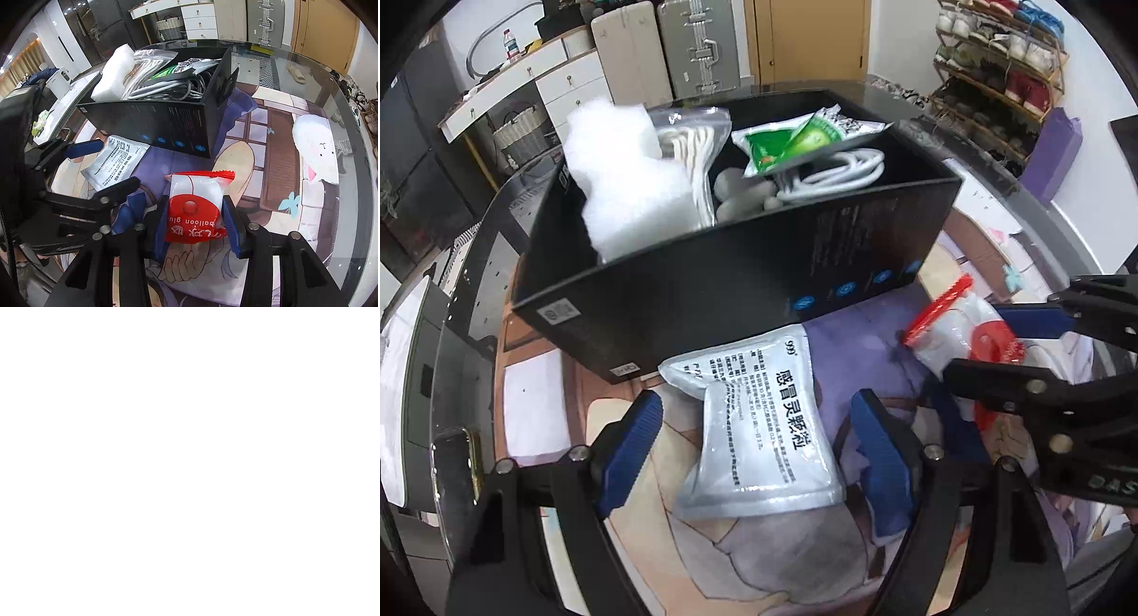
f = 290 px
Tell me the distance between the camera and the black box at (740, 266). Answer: 93 millimeters
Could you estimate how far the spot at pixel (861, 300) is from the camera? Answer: 145 millimeters
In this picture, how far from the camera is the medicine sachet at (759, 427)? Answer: 113 millimeters
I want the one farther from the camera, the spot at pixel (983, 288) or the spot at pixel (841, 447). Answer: the spot at pixel (983, 288)
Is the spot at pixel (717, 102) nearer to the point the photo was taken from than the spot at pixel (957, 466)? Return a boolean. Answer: false
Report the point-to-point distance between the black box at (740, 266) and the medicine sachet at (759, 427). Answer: 65 millimeters
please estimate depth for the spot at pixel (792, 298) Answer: 120 millimeters
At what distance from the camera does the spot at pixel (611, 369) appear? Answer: 119 millimeters
